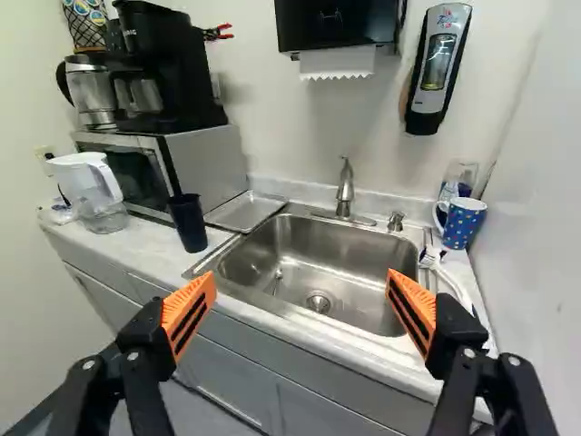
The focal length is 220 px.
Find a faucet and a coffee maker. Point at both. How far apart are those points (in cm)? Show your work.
Faucet: at (345, 189), depth ≈ 75.5 cm
Coffee maker: at (164, 69), depth ≈ 64.7 cm
Offset in the image plane ≈ 66.9 cm
Depth offset = 75.5 - 64.7 = 10.8 cm
Straight-line distance = sqrt(offset in the image plane^2 + depth offset^2) = sqrt(66.9^2 + 10.8^2) = 67.8 cm
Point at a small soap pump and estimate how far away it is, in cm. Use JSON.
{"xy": [397, 222], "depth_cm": 74.0}
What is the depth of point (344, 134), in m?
0.79
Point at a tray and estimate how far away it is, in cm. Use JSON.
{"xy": [244, 210], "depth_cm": 89.8}
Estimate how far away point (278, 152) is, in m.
0.93
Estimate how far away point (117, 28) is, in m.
0.56
